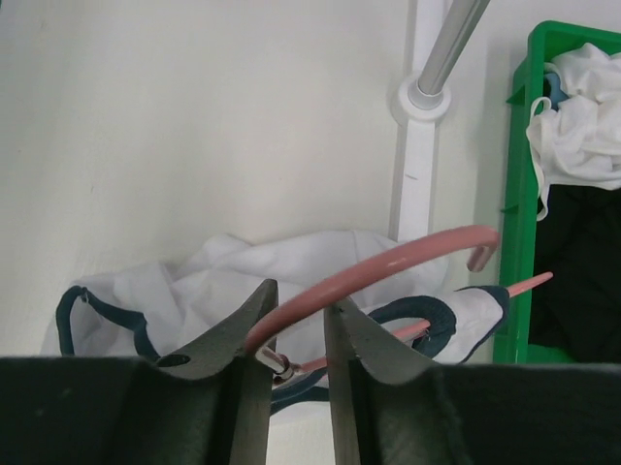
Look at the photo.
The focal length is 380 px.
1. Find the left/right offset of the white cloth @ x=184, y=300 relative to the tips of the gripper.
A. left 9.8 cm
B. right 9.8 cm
A
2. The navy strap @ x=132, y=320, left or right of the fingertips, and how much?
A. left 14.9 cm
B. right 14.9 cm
A
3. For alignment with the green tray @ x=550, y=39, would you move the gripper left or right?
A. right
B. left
A
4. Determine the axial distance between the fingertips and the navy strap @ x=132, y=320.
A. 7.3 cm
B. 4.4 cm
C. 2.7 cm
A
